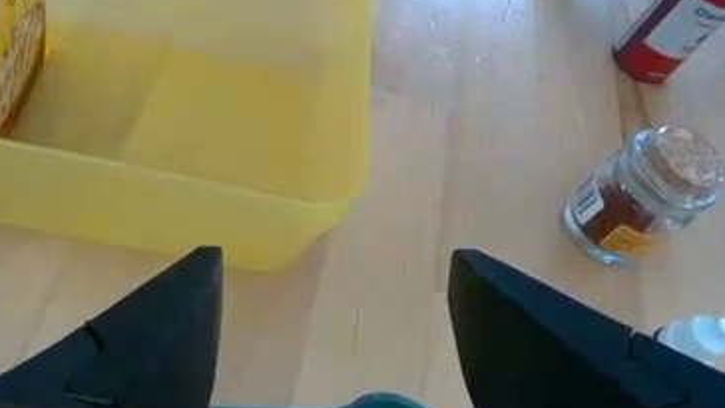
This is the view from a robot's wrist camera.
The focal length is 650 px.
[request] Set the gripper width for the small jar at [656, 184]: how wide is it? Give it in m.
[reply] Around 0.038 m across.
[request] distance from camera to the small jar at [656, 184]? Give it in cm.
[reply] Somewhere near 25.1 cm.
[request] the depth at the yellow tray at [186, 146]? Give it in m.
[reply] Its depth is about 0.280 m.
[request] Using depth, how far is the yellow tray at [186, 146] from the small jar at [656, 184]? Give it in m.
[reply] Looks like 0.191 m.
